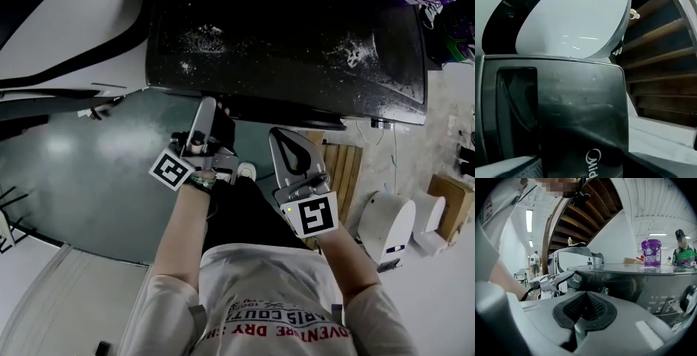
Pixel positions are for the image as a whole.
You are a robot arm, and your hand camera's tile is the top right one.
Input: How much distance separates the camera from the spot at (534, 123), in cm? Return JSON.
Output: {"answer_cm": 7.3}
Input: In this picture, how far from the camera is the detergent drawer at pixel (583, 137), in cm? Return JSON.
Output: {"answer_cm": 8.4}
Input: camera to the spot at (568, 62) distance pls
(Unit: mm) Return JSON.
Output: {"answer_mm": 89}
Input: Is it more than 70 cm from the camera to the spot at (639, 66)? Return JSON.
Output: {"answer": true}
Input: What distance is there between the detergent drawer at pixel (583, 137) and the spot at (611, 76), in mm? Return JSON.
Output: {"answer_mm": 65}
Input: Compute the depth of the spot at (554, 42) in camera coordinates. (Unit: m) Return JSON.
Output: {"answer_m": 0.316}
